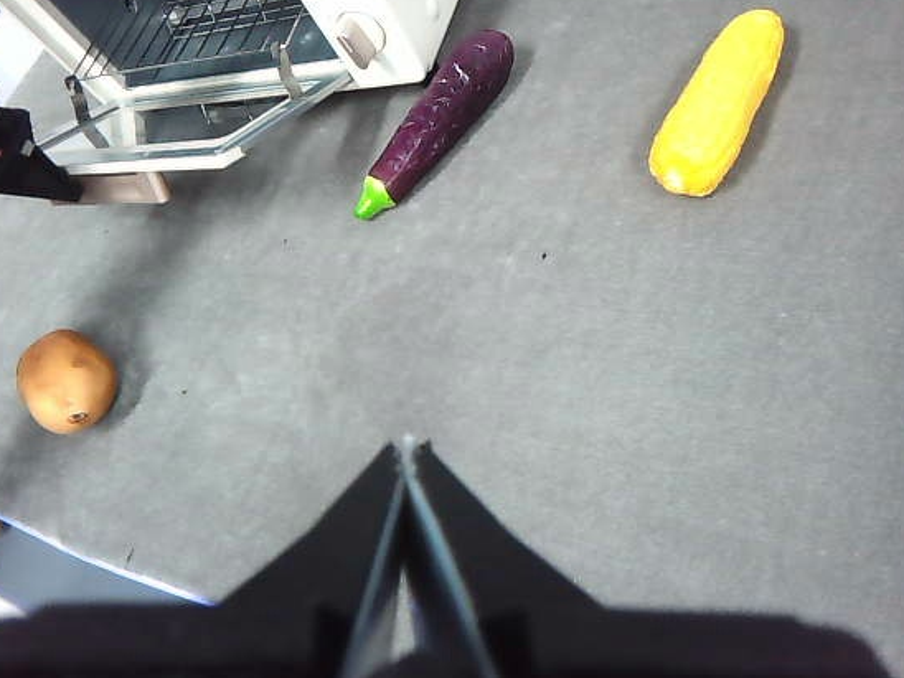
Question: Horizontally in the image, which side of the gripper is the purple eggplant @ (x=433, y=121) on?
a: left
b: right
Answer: b

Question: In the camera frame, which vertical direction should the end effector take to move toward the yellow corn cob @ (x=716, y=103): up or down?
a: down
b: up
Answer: b

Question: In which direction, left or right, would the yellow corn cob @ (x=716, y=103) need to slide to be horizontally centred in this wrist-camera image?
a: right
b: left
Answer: b

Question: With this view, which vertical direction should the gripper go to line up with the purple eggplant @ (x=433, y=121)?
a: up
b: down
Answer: a

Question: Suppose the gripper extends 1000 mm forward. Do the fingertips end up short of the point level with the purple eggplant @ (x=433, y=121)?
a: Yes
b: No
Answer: b

